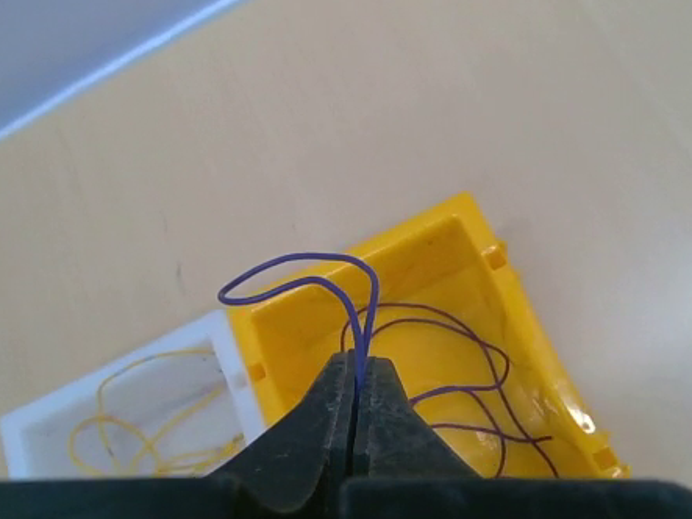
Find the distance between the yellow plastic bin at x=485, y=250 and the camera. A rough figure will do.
251 mm

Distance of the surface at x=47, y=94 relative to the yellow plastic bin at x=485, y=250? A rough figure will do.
343 mm

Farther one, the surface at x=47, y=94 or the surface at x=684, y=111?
the surface at x=47, y=94

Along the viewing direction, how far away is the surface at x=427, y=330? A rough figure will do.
324 mm

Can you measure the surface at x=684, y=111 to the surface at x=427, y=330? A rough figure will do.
184 mm

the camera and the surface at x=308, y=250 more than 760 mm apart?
no

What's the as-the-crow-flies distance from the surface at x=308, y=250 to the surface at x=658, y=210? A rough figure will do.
192 mm

